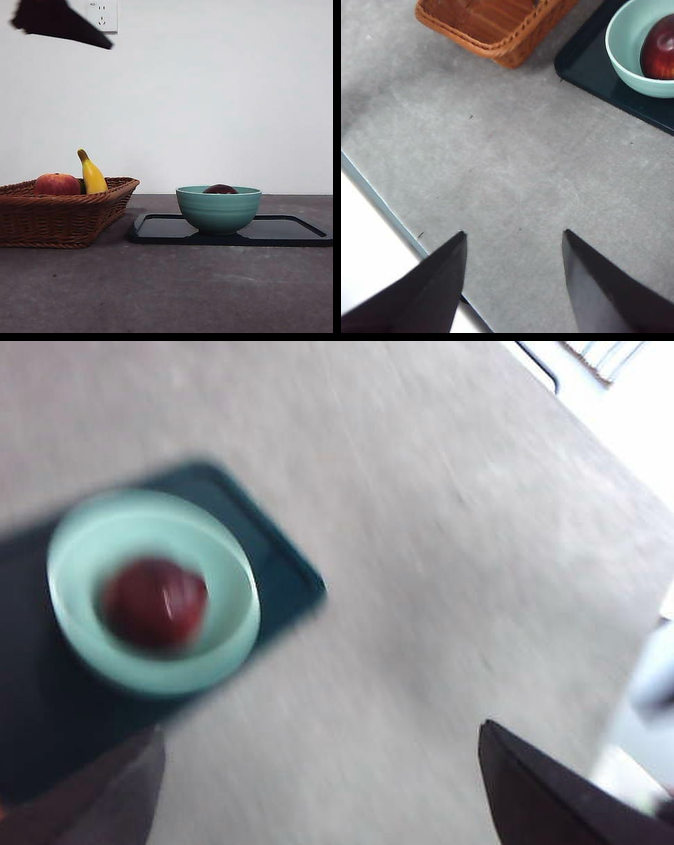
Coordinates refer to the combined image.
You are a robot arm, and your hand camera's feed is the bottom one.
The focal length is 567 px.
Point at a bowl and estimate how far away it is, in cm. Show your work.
Pixel: (84, 567)
Edges: (55, 616), (249, 567)
Size in pixels = √((249 − 55)² + (616 − 567)²) = 200 px
Physical size ≈ 12.6 cm
Distance from the camera = focal length × physical size ÷ size in pixels = 567 × 12.6 ÷ 200 = 35.7 cm
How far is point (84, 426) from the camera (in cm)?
45.5
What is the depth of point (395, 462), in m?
0.604
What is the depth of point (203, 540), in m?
0.393
